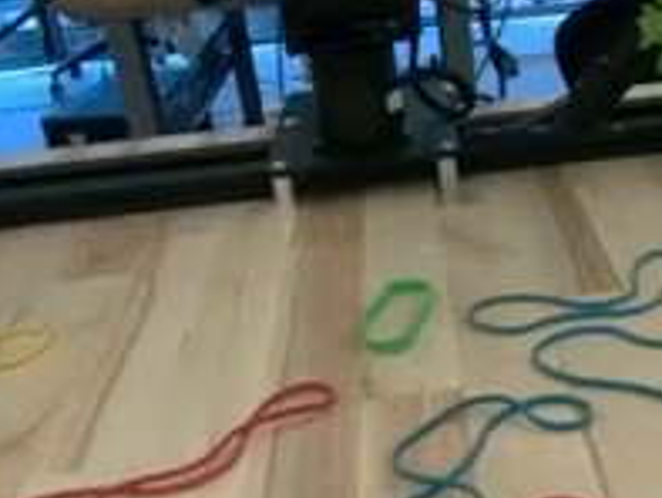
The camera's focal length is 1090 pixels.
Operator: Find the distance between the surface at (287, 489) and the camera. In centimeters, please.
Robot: 41.2 centimeters
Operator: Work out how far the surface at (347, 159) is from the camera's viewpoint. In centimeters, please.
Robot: 72.9 centimeters
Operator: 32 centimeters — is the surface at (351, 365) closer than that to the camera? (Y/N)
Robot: N
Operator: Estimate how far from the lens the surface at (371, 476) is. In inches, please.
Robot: 16.2 inches
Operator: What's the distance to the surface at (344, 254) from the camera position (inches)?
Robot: 24.8 inches
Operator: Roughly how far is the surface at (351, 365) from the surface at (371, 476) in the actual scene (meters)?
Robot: 0.095 meters
